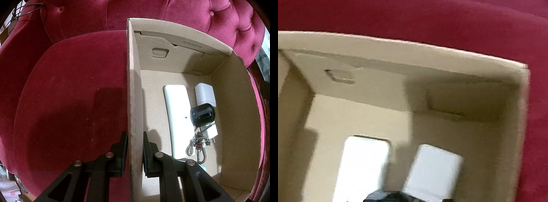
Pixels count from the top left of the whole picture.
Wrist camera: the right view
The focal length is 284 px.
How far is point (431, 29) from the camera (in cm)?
33.9
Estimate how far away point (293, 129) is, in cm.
28.8
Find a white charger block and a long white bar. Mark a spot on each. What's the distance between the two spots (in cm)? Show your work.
White charger block: pixel (435, 172), depth ≈ 24.7 cm
Long white bar: pixel (358, 179), depth ≈ 26.2 cm
Offset across the image ≈ 7.1 cm
Depth offset = 26.2 - 24.7 = 1.5 cm
Total distance = √(offset across the image² + depth offset²) = √(7.1² + 1.5²) = 7.3 cm
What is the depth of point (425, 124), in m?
0.291
